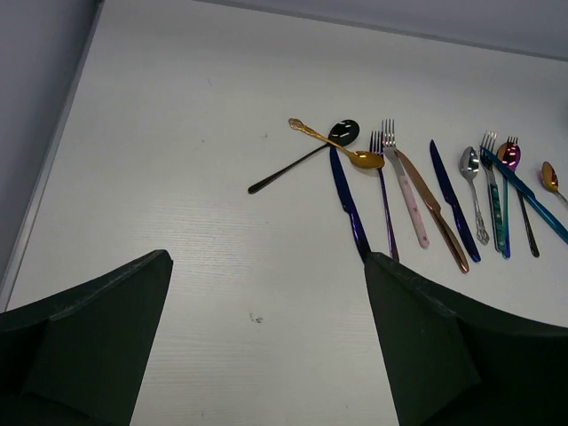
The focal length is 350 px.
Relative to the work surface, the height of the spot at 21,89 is 5.1 centimetres.
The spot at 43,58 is 3.5 centimetres above the work surface.
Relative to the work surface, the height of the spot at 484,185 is 0.0 centimetres.
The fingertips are 29.6 centimetres off the work surface.
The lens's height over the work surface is 43.9 centimetres.
